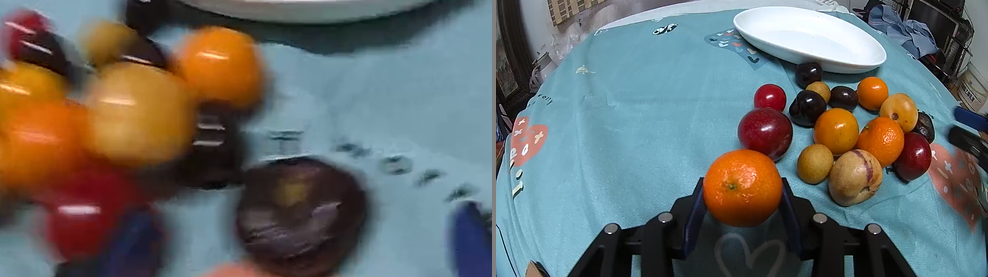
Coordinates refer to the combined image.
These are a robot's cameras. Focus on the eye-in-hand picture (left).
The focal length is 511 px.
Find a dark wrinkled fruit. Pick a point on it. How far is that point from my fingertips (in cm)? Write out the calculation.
Where the fingertips would meet: at (307, 220), depth ≈ 12.9 cm
Dark wrinkled fruit: at (300, 219), depth ≈ 15.7 cm
Forward = object depth - fingertip depth = 15.7 - 12.9 = 2.8 cm
Right of the fingertips ≈ -0.2 cm
Down from the fingertips ≈ 0.7 cm
Distance = √(forward² + right² + down²) = √(2.8² + (-0.2)² + 0.7²) = 2.9 cm
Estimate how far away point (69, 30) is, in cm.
27.3
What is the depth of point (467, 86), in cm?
22.1
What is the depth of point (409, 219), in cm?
17.3
